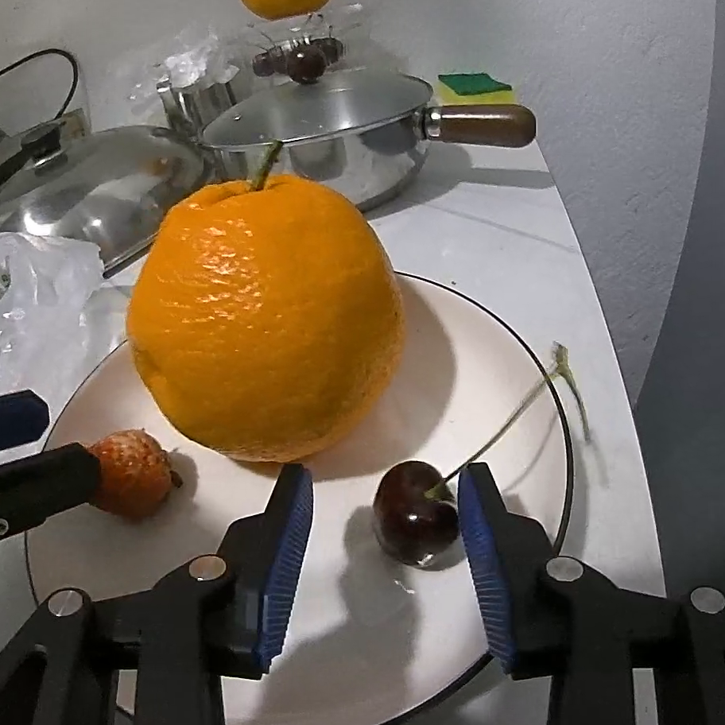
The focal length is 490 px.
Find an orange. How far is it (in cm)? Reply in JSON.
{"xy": [265, 317], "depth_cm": 11.9}
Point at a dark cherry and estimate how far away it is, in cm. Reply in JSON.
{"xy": [415, 529], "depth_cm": 12.0}
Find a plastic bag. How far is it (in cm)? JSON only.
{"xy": [31, 313], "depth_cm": 19.3}
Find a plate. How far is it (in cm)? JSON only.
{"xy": [380, 640], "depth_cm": 11.7}
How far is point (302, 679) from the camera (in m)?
0.11
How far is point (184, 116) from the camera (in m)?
0.47
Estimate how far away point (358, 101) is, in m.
0.31
